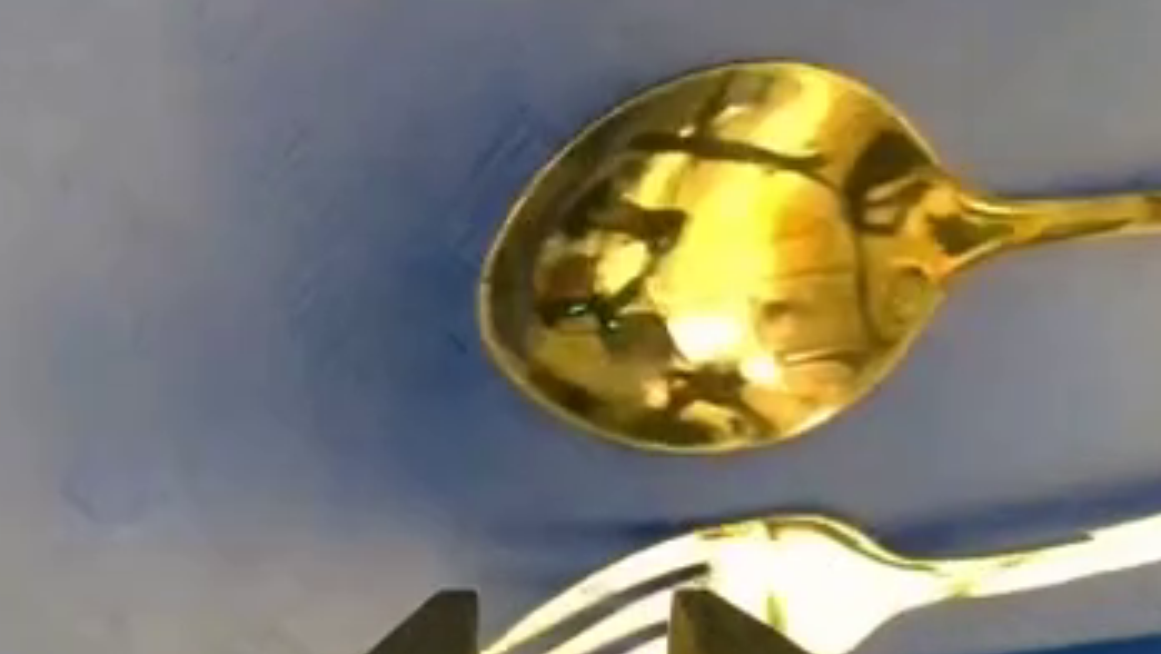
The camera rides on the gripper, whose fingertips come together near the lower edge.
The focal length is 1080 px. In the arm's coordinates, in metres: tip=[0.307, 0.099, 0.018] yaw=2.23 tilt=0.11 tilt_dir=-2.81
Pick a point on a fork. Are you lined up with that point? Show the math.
Fork: pixel (795, 565)
Spot straight below the gripper: (568, 582)
Gap right in the picture: about 0.026 m
Gap up in the picture: about 0.003 m
Picture right, in the arm's axes = (cos(yaw), sin(yaw)) = (cos(2.23), sin(2.23)) = (-0.612, 0.790)
Picture up, in the arm's axes = (-sin(yaw), cos(yaw)) = (-0.790, -0.612)
Move = gap right * picture right + gap up * picture up = 0.026 * (-0.612, 0.790) + 0.003 * (-0.790, -0.612) = (-0.018, 0.019) m
Target = tip + move = (0.307, 0.099) + (-0.018, 0.019) = (0.289, 0.118) m
Distance to move = sqrt((-0.018)^2 + 0.019^2) = 0.026 m
Lined up (within 0.02 m)? 0.026 >= 0.02, so no
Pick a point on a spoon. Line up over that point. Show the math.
Spoon: pixel (735, 245)
Spot straight below the gripper: (568, 582)
Gap right in the picture: about 0.016 m
Gap up in the picture: about 0.040 m
Picture right, in the arm's axes = (cos(yaw), sin(yaw)) = (cos(2.23), sin(2.23)) = (-0.612, 0.790)
Picture up, in the arm's axes = (-sin(yaw), cos(yaw)) = (-0.790, -0.612)
Move = gap right * picture right + gap up * picture up = 0.016 * (-0.612, 0.790) + 0.040 * (-0.790, -0.612) = (-0.041, -0.012) m
Target = tip + move = (0.307, 0.099) + (-0.041, -0.012) = (0.266, 0.087) m
Distance to move = sqrt((-0.041)^2 + (-0.012)^2) = 0.043 m
Lined up before the move (within 0.02 m)? 0.043 >= 0.02, so no
